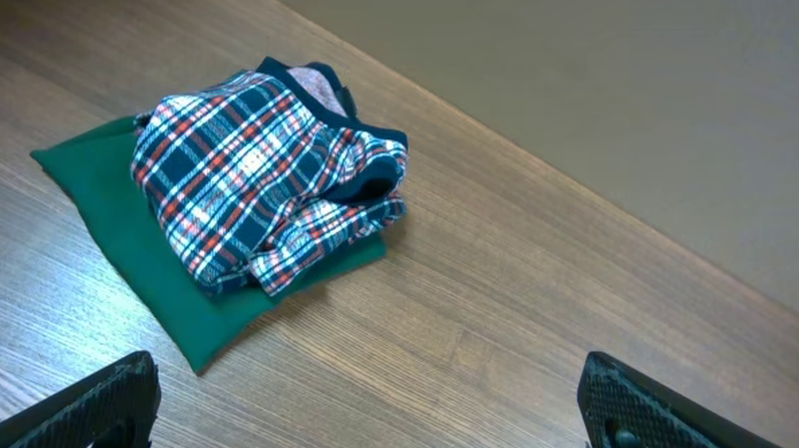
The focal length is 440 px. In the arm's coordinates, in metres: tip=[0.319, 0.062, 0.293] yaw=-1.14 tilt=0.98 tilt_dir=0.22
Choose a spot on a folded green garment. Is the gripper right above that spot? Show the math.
Folded green garment: at (144, 267)
Where the gripper would land: (259, 428)
Gap right in the image ≈ -0.109 m
Gap up in the image ≈ 0.116 m
Image right, in the arm's axes = (cos(yaw), sin(yaw)) = (cos(-1.14), sin(-1.14)) = (0.418, -0.909)
Image up, in the arm's axes = (-sin(yaw), cos(yaw)) = (0.909, 0.418)
Move = gap right × image right + gap up × image up = -0.109 × (0.418, -0.909) + 0.116 × (0.909, 0.418) = (0.060, 0.148) m
Target = tip + move = (0.319, 0.062) + (0.060, 0.148) = (0.379, 0.210) m
Length of the move = √(0.060² + 0.148²) = 0.160 m
Lined up (within 0.02 m)? 0.160 ≥ 0.02, so no
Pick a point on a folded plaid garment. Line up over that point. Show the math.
Folded plaid garment: at (265, 179)
Where the gripper would land: (259, 428)
Gap right in the image ≈ -0.025 m
Gap up in the image ≈ 0.175 m
Image right, in the arm's axes = (cos(yaw), sin(yaw)) = (cos(-1.14), sin(-1.14)) = (0.418, -0.909)
Image up, in the arm's axes = (-sin(yaw), cos(yaw)) = (0.909, 0.418)
Move = gap right × image right + gap up × image up = -0.025 × (0.418, -0.909) + 0.175 × (0.909, 0.418) = (0.149, 0.096) m
Target = tip + move = (0.319, 0.062) + (0.149, 0.096) = (0.468, 0.158) m
Length of the move = √(0.149² + 0.096²) = 0.177 m
Lined up to begin with (within 0.02 m)? 0.177 ≥ 0.02, so no
